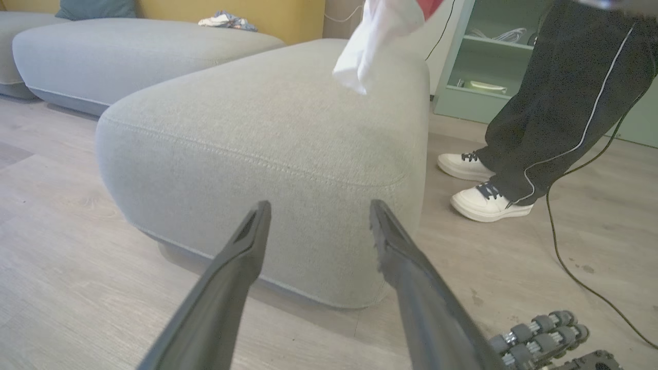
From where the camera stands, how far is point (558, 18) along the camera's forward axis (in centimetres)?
57.8

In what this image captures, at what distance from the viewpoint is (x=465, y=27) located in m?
1.227

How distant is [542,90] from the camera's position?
629 millimetres

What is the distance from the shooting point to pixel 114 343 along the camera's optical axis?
1.388ft

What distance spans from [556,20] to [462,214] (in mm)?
552

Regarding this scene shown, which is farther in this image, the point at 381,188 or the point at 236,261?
the point at 381,188

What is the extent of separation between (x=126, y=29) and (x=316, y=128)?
44.13 inches

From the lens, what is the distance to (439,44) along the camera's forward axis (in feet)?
4.842

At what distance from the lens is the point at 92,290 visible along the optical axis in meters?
0.493

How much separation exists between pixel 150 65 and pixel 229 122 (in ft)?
2.239

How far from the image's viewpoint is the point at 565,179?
0.989 meters

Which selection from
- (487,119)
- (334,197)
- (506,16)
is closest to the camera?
(334,197)

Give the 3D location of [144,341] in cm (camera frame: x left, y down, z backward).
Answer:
(32.2, 29.3, -43.0)

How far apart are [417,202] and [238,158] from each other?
0.836ft

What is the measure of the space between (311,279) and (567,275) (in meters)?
0.695

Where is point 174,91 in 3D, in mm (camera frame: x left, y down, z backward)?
(259, -147, -426)

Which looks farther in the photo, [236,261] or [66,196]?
[66,196]

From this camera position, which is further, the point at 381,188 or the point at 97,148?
the point at 97,148

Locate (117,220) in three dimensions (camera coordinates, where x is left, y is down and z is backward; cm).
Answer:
(54.7, 11.3, -64.4)

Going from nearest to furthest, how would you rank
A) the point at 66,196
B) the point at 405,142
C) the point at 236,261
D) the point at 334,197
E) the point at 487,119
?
1. the point at 236,261
2. the point at 334,197
3. the point at 405,142
4. the point at 66,196
5. the point at 487,119

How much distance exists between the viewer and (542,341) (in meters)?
0.298

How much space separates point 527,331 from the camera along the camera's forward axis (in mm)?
311

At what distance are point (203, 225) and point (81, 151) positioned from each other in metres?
0.866
